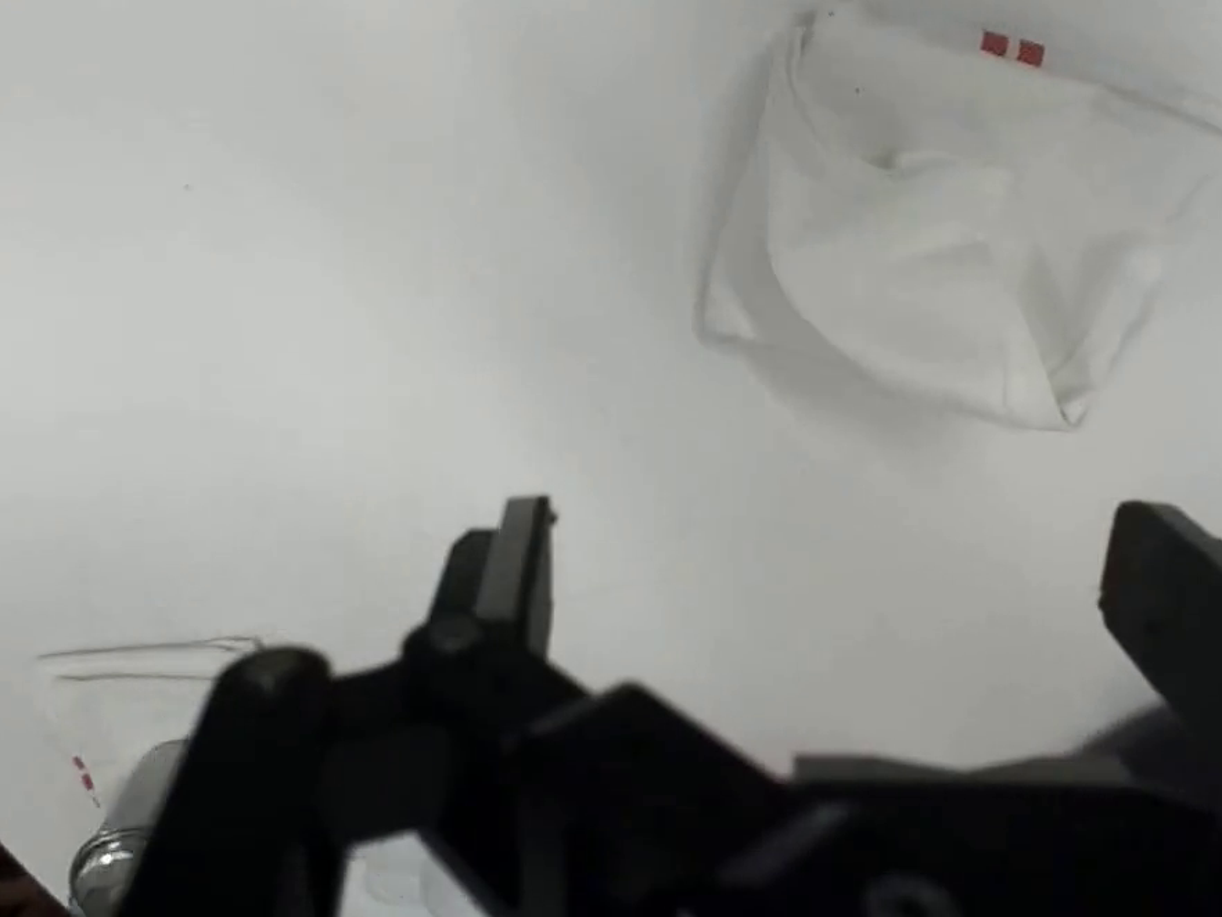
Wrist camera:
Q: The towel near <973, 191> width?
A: 7 inches
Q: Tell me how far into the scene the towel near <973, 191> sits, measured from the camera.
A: 17 inches
